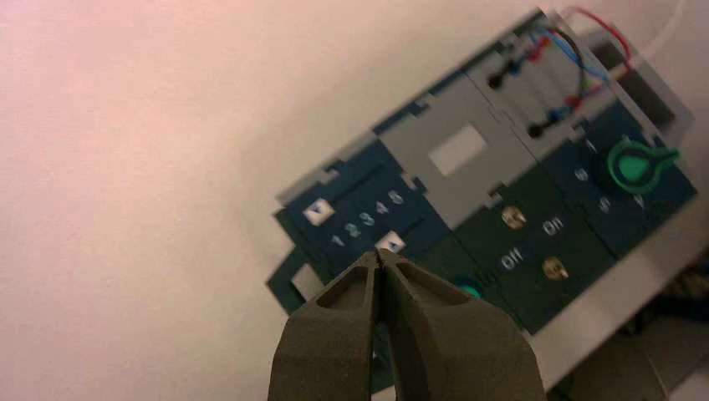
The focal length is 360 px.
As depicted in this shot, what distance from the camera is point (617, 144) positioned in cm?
31.4

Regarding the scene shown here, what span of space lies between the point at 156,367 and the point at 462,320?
0.39 m

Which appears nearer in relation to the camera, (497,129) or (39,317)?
(497,129)

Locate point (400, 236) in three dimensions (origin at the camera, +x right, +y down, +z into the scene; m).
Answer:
(0.038, 0.028, 0.295)

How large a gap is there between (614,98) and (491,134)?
0.12m

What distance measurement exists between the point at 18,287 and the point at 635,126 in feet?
1.98

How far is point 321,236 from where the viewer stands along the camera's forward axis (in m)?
0.29

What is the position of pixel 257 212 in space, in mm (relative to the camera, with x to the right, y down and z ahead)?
(-100, 12, 379)

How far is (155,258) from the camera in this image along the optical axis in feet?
1.21

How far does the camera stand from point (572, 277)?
29.8cm

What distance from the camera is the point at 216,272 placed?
370mm

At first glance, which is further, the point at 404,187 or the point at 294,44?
the point at 294,44

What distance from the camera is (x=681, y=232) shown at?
396 mm

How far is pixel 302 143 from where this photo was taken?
389 millimetres

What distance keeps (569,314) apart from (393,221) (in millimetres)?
235

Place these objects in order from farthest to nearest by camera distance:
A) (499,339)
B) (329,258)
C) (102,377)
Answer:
(102,377) → (329,258) → (499,339)

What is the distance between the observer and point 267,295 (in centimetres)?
37.0

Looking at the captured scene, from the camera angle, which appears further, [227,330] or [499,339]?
[227,330]

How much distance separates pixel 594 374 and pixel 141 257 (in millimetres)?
642

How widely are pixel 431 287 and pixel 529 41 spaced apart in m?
0.32

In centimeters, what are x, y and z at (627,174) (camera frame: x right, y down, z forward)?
(22.1, -2.2, 28.9)

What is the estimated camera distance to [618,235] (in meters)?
0.30

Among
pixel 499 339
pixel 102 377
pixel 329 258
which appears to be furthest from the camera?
pixel 102 377
